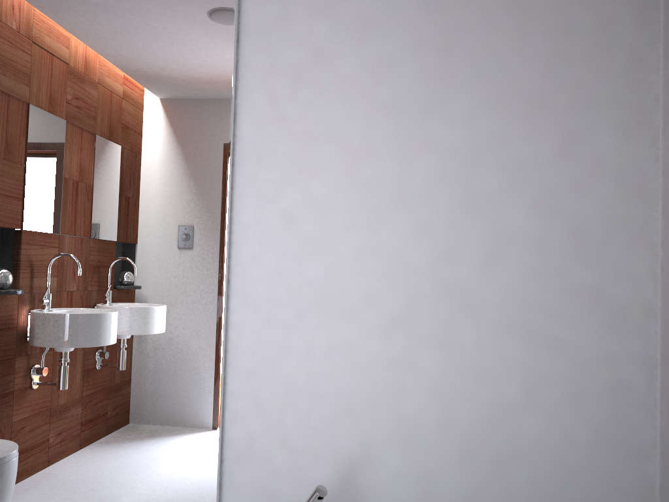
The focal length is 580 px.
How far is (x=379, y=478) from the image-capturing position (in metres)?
1.43

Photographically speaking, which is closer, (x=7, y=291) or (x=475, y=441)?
(x=475, y=441)

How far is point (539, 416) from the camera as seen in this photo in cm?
139

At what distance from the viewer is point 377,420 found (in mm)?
1434

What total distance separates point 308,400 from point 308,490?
223 mm

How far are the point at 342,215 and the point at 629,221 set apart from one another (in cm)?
69

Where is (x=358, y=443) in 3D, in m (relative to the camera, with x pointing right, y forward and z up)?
(0.06, 1.44, -0.48)

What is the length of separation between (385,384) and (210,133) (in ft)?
2.56

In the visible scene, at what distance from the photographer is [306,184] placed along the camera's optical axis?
1482 millimetres

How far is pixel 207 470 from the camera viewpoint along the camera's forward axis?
1458 millimetres

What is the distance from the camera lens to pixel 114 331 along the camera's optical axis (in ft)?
4.93

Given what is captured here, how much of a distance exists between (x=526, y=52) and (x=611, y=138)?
0.96 ft

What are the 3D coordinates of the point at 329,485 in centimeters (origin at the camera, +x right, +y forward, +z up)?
(-1, 144, -58)

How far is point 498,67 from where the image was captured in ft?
4.72

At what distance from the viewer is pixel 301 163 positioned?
4.87 feet

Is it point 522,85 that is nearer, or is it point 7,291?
point 522,85

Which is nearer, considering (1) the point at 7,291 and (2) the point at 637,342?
(2) the point at 637,342

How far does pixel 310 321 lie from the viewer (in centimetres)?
147

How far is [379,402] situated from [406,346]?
15cm

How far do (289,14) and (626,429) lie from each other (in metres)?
1.32

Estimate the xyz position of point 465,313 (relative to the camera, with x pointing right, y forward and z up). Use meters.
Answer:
(0.32, 1.42, -0.15)
